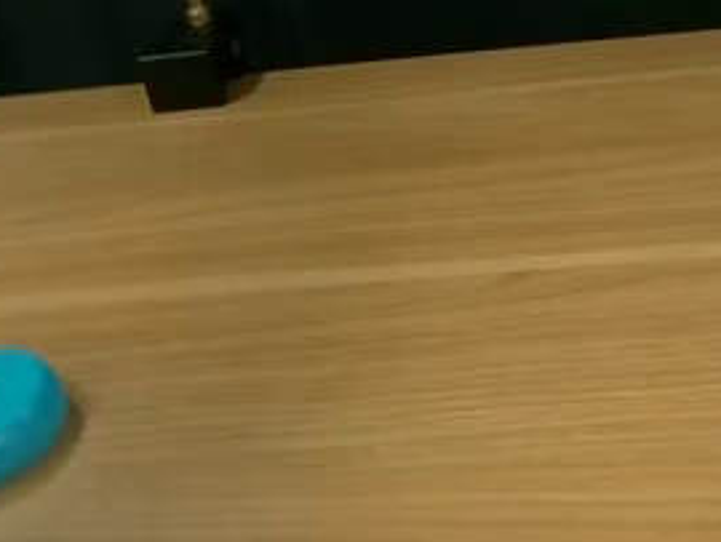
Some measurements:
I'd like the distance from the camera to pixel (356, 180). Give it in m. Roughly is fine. Roughly 0.50 meters.
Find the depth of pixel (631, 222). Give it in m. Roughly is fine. I'd estimate 0.43 meters.
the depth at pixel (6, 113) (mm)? The depth is 657 millimeters.
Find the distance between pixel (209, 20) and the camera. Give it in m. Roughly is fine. I'd estimate 0.63 meters.
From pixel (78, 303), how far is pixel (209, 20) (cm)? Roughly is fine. Looks like 24 centimeters.
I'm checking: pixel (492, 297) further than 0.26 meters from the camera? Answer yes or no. yes
